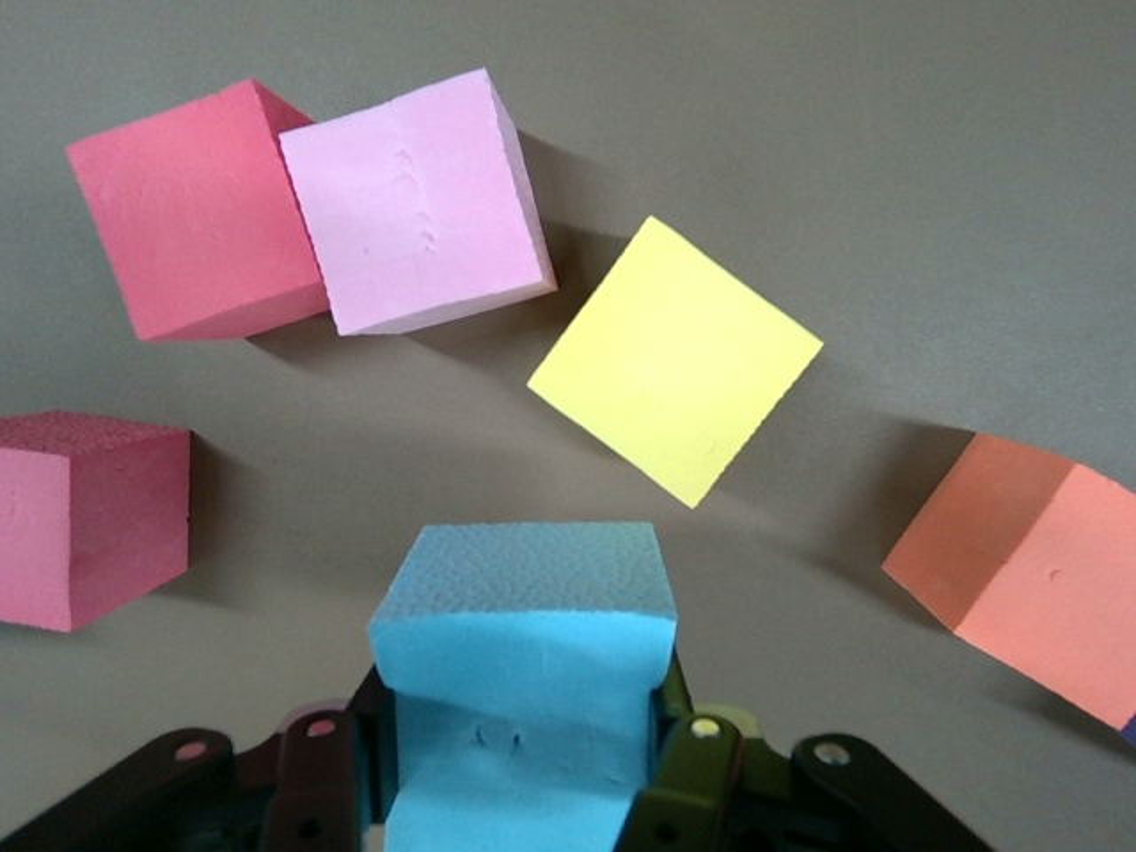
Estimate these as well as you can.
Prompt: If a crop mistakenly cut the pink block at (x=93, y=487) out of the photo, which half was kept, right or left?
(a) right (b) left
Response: a

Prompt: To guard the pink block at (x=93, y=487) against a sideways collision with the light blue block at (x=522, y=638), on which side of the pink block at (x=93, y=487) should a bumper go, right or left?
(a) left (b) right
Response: b

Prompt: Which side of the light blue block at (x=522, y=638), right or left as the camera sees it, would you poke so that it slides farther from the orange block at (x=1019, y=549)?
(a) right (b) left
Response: a

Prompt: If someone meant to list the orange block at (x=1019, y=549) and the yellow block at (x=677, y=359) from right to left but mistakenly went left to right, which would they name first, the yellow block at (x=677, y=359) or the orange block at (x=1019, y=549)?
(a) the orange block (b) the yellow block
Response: b

